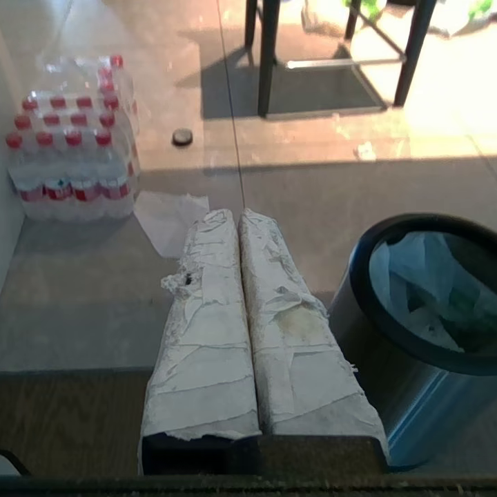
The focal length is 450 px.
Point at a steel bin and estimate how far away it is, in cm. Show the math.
Location: (417, 393)
Edge pixels: (358, 242), (492, 399)
Span in the image = sqrt((492 - 358)**2 + (399 - 242)**2) = 206 px
Physical span ~ 21.6 cm
Distance from the camera = focal length * physical span / span in the image = 450 * 21.6 / 206 = 47.2 cm
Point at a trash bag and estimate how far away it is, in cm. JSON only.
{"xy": [433, 293], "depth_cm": 59.3}
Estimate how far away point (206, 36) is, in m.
1.610
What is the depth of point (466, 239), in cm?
54.2
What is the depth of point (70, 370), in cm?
79.7
